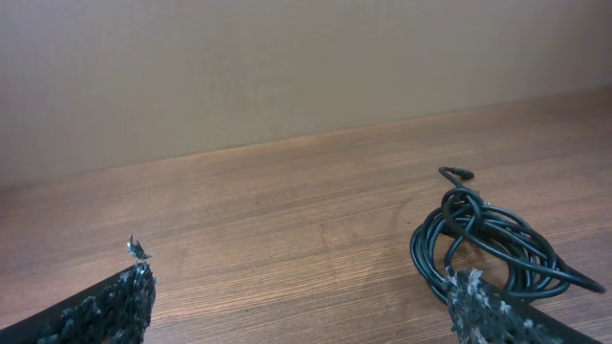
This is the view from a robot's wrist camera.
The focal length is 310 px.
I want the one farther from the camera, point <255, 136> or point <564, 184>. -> Point <255, 136>
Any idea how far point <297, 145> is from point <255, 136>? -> Roughly 0.091 metres
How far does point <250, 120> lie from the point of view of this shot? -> Roughly 0.601 metres
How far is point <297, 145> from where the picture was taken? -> Roughly 0.591 metres
